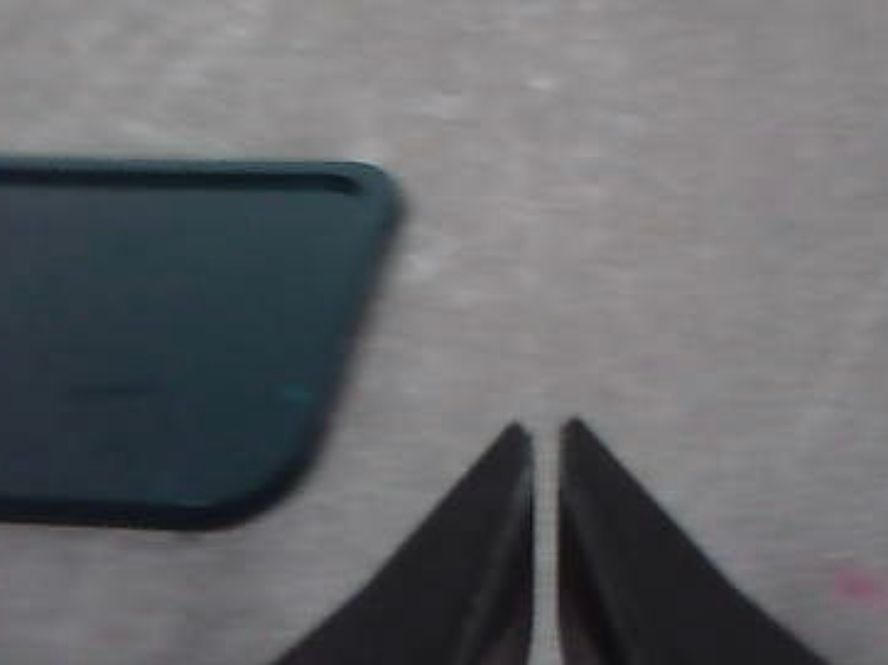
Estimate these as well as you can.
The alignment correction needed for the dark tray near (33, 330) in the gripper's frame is 153 mm left and 88 mm down.
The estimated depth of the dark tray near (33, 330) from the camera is 335 mm.
